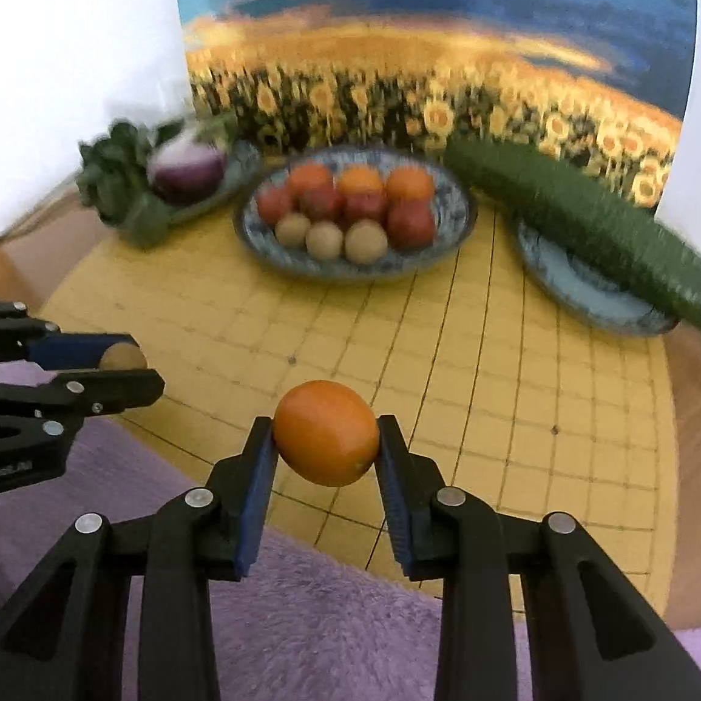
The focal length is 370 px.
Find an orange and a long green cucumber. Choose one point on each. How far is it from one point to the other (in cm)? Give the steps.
Orange: pixel (327, 433), depth: about 10.0 cm
Long green cucumber: pixel (605, 232), depth: about 17.6 cm
Difference across the image: about 19.1 cm
Depth difference = 17.6 - 10.0 = 7.6 cm
Straight-line distance = sqrt(difference across the image^2 + depth difference^2) = sqrt(19.1^2 + 7.6^2) = 20.6 cm
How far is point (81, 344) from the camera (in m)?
0.15
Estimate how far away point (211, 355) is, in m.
0.20
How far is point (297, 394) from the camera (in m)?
0.11
